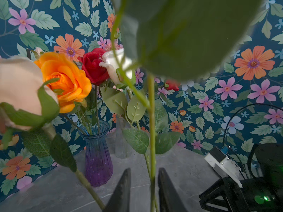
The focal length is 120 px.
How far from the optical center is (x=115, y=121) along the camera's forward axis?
2.703ft

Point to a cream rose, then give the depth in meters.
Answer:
(12, 84), 0.093 meters

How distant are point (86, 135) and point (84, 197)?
0.220m

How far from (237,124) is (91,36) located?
0.783 meters

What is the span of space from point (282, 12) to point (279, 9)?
0.015m

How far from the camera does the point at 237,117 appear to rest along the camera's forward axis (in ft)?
1.777

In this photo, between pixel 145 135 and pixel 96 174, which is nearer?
pixel 145 135

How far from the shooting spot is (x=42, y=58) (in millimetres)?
154

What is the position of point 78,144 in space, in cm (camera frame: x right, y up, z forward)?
(-32.3, -18.6, 62.5)

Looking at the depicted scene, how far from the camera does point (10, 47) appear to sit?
366 mm

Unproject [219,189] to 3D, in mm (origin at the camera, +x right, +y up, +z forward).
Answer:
(195, -194, 286)

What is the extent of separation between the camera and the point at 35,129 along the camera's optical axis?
0.357ft

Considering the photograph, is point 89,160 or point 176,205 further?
point 89,160

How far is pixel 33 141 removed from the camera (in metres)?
0.124

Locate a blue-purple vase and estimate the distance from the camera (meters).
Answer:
[98,156], 0.427 meters

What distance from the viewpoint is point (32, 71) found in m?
0.108

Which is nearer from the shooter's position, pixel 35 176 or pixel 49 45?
pixel 49 45

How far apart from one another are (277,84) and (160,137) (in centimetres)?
56.0

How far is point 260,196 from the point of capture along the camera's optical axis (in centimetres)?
24.0
